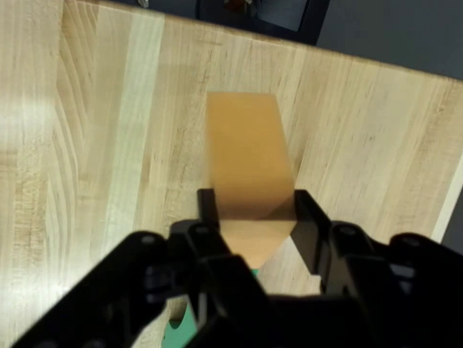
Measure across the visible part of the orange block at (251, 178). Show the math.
True size ≈ 3.9 cm
Opposite edges: (209, 182), (293, 175)
Apparent size = √((293 - 209)² + (182 - 175)²) = 84 px
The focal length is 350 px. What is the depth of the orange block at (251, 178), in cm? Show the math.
Depth = focal length × true size / apparent size = 350 × 3.9 / 84 = 16.2 cm
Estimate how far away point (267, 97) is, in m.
0.186
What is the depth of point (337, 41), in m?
1.317
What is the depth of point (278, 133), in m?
0.173
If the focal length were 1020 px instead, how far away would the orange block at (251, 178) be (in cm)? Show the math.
Depth = focal length × true size / apparent size = 1020 × 3.9 / 84 = 47.4 cm
